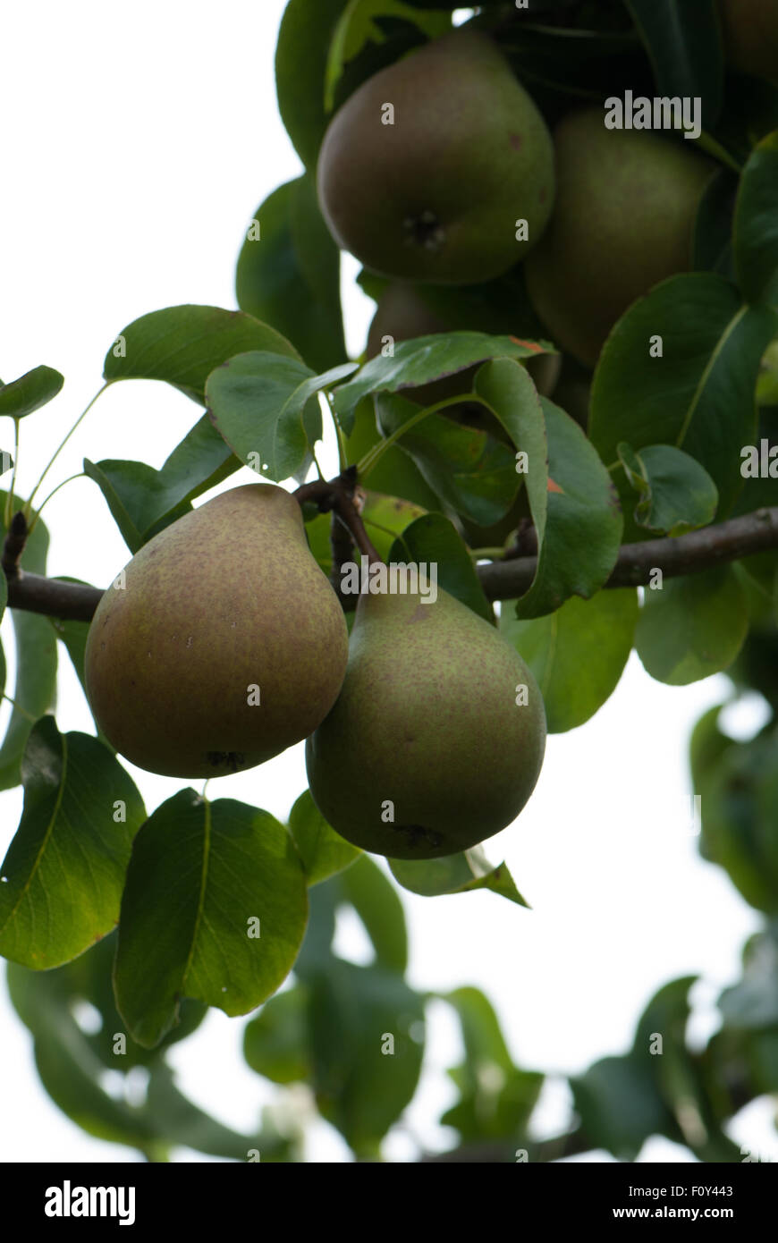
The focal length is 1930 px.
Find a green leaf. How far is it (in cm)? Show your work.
Position in the image: (555, 491)
Edges: (511, 362), (588, 598)
Apparent size = √((588 - 511)² + (598 - 362)²) = 248 px
Actual size ≈ 6.4 cm
Distance from the camera = focal length × actual size / apparent size = 1930 × 6.4 / 248 = 49.8 cm
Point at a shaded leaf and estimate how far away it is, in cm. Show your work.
Position in the image: (427, 364)
Edges: (334, 394), (545, 342)
Apparent size = √((545 - 334)² + (394 - 342)²) = 217 px
Actual size ≈ 5.5 cm
Distance from the camera = focal length × actual size / apparent size = 1930 × 5.5 / 217 = 48.9 cm
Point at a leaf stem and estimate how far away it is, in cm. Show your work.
Position in the image: (61, 448)
Edges: (25, 516), (105, 381)
Apparent size = √((105 - 25)² + (516 - 381)²) = 157 px
Actual size ≈ 4.2 cm
Distance from the camera = focal length × actual size / apparent size = 1930 × 4.2 / 157 = 51.6 cm
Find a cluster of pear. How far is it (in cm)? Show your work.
Position in the image: (297, 674)
Edges: (107, 592), (536, 778)
Apparent size = √((536 - 107)² + (778 - 592)²) = 468 px
Actual size ≈ 11.3 cm
Distance from the camera = focal length × actual size / apparent size = 1930 × 11.3 / 468 = 46.6 cm
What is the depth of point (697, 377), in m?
0.638
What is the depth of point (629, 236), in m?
0.664
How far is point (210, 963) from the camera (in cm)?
55.9
